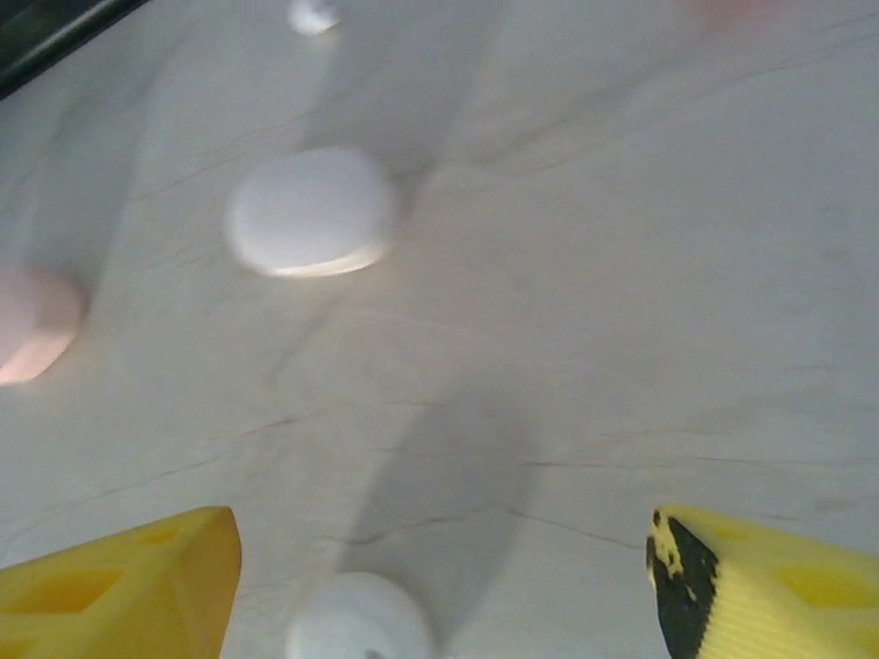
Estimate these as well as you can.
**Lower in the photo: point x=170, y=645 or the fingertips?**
Point x=170, y=645

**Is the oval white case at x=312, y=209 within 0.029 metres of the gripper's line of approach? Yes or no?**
No

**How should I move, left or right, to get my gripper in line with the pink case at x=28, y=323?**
Left

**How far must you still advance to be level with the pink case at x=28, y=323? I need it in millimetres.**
About 132 millimetres

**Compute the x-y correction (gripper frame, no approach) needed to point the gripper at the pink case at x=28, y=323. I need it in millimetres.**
Left 171 millimetres, then down 23 millimetres

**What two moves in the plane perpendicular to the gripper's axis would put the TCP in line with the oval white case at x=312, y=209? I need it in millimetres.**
Left 42 millimetres, then up 30 millimetres

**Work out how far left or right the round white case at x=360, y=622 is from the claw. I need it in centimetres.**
Left 2.5 centimetres

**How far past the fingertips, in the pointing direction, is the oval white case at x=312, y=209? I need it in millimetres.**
About 111 millimetres

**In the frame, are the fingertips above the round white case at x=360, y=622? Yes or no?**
Yes

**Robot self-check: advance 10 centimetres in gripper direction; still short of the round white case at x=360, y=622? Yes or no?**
No

